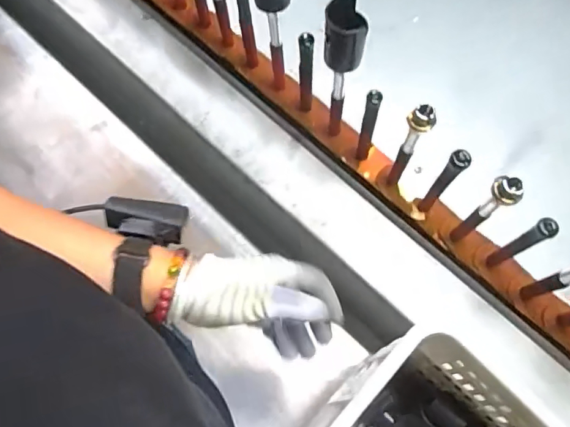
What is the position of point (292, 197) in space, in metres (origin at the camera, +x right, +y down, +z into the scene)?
(0.010, -0.021, 0.654)

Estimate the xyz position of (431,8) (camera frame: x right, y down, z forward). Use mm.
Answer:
(236, -330, 763)

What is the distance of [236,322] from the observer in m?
0.404

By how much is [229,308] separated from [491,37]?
602mm

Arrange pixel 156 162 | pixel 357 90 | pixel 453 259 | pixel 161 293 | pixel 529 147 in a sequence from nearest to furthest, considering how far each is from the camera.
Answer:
pixel 161 293 → pixel 453 259 → pixel 529 147 → pixel 357 90 → pixel 156 162

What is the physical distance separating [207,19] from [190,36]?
0.041 m

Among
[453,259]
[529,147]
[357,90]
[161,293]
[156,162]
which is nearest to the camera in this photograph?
[161,293]

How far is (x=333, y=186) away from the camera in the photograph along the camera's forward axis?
2.189 ft

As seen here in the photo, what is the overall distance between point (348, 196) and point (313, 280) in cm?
25.2

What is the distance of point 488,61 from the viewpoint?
28.26 inches

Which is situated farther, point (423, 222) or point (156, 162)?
point (156, 162)

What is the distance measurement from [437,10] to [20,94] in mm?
791

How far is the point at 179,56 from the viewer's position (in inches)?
29.23

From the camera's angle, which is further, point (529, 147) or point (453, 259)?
point (529, 147)

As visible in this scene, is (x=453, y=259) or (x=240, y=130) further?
(x=240, y=130)

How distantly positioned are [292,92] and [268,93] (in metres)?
0.035

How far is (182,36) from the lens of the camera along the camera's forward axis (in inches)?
29.15

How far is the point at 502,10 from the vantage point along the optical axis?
29.19 inches

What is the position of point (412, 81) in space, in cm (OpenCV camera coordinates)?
(19.9, -20.6, 74.4)

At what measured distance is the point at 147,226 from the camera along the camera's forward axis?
42.6 centimetres

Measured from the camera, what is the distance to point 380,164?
654mm

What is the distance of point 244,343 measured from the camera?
0.860 m

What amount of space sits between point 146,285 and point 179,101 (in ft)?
1.325
